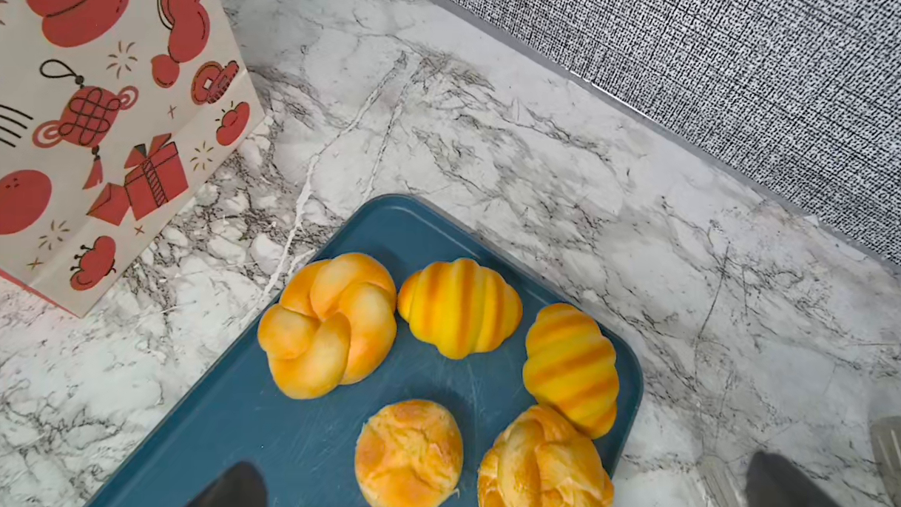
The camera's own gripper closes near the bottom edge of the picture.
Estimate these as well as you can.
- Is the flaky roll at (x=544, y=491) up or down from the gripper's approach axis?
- Move the gripper down.
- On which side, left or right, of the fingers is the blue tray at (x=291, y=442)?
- For the blue tray at (x=291, y=442), it's left.
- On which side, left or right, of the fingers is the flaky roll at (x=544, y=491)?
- For the flaky roll at (x=544, y=491), it's right.
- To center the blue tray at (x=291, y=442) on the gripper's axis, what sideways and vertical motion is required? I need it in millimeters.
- You'd move 147mm left and 191mm down.
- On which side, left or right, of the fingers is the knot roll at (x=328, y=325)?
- For the knot roll at (x=328, y=325), it's left.
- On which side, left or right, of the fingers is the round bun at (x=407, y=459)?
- For the round bun at (x=407, y=459), it's left.
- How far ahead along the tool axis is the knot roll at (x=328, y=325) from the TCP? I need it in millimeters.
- The knot roll at (x=328, y=325) is 212mm ahead.
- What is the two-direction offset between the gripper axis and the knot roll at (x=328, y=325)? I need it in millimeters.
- You'd move 126mm left and 131mm down.
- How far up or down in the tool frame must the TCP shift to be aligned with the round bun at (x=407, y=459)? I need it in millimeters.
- Shift 176mm down.
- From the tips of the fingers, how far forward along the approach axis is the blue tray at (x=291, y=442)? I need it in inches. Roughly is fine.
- 7in ahead.
